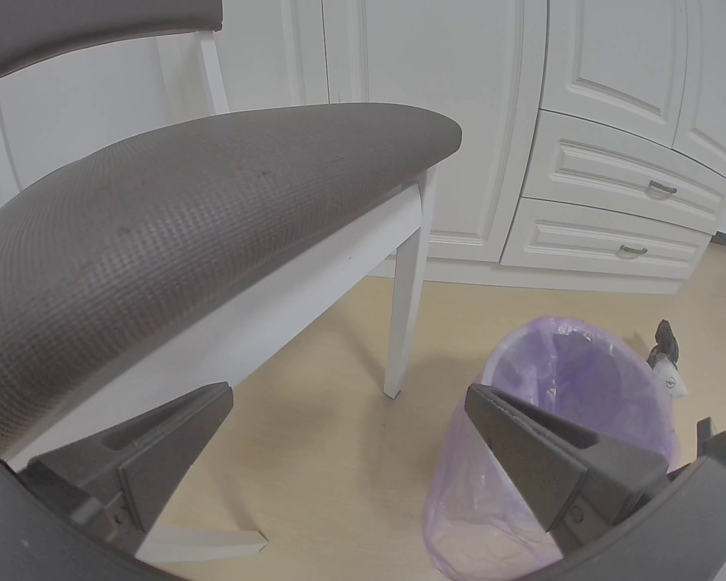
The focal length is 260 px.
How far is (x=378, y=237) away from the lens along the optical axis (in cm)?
17.1

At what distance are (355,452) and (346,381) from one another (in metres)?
0.135

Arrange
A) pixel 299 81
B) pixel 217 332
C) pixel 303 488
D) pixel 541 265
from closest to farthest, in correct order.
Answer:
pixel 217 332 → pixel 303 488 → pixel 299 81 → pixel 541 265

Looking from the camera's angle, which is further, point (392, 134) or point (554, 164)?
point (554, 164)

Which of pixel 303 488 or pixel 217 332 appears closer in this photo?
pixel 217 332

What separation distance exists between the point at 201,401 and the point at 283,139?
0.092 metres

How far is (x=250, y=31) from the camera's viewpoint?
313 millimetres

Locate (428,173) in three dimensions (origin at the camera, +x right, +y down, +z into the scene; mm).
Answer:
(54, -93, 193)

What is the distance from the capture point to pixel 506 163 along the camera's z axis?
0.442m

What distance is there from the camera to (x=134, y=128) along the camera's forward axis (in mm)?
477

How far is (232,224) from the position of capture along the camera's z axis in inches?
2.21

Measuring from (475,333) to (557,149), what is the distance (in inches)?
16.67

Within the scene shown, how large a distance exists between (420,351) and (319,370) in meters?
0.211

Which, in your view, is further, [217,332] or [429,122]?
[429,122]

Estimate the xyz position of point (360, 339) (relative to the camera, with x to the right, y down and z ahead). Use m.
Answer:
(-0.006, 0.107, 0.558)

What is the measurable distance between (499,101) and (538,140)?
0.112m

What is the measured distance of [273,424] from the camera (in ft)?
1.367

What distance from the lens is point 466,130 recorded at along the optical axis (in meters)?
0.413

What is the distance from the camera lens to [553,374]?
10.41 inches

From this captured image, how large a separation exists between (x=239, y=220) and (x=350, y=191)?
0.042 metres

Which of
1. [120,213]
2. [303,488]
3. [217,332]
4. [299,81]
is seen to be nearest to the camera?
[120,213]

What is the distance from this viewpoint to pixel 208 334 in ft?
0.299

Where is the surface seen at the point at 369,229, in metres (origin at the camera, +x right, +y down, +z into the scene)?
(0.004, -0.039, 0.160)
